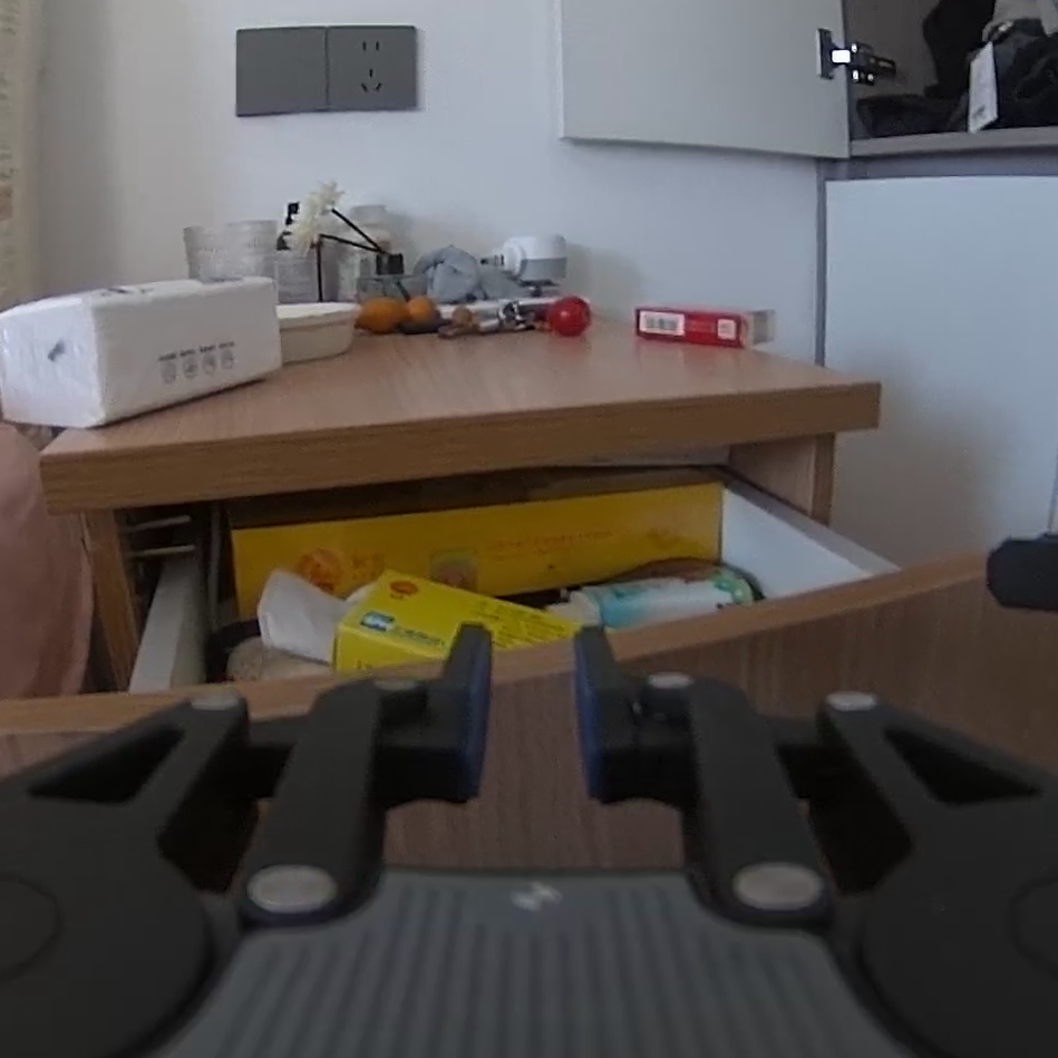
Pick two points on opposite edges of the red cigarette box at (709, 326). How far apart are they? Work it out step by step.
Physical span ≈ 9.5 cm
Opposite edges: (635, 323), (770, 330)
Span in the image = √((770 − 635)² + (330 − 323)²) = 135 px
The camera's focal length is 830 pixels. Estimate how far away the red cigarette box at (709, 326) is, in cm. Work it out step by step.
Distance = focal length × physical span ÷ span in the image = 830 × 9.5 ÷ 135 = 58.4 cm
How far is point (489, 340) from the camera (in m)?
0.58
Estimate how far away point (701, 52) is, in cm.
79.4
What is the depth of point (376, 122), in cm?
73.2
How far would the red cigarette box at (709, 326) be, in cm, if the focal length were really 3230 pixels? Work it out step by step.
Distance = focal length × physical span ÷ span in the image = 3230 × 9.5 ÷ 135 = 227.3 cm
